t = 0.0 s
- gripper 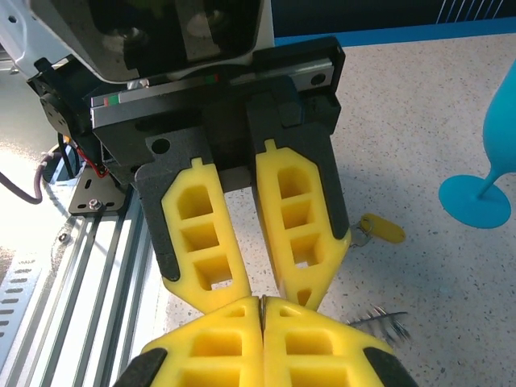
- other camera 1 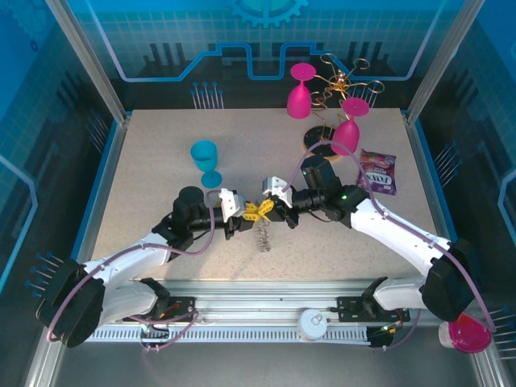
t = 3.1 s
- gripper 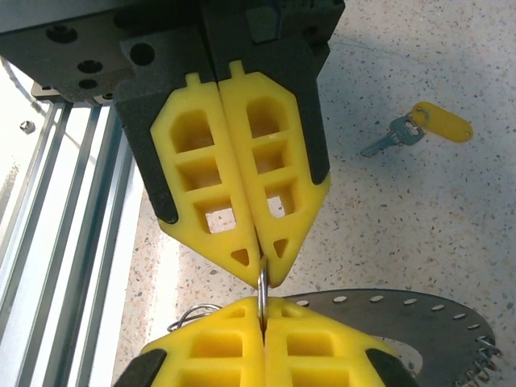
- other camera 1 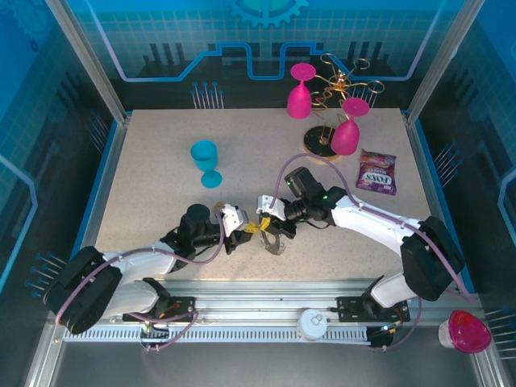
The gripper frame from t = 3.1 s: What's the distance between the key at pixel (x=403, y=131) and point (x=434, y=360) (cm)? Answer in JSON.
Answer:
{"result_cm": 16.4}
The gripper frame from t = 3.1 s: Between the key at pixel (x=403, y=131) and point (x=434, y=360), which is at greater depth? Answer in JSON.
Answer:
{"result": "key at pixel (x=403, y=131)"}
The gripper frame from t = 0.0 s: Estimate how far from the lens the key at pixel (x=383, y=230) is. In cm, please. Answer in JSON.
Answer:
{"result_cm": 34.3}
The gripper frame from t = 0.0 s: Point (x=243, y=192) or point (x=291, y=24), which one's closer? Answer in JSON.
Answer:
{"result": "point (x=243, y=192)"}
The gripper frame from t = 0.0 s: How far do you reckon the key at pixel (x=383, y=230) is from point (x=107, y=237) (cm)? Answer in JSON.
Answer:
{"result_cm": 31.1}
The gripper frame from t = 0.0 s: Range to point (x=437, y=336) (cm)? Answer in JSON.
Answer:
{"result_cm": 27.8}
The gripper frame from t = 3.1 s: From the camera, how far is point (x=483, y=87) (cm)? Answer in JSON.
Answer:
{"result_cm": 26.3}
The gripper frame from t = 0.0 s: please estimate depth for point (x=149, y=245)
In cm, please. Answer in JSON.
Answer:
{"result_cm": 35.8}
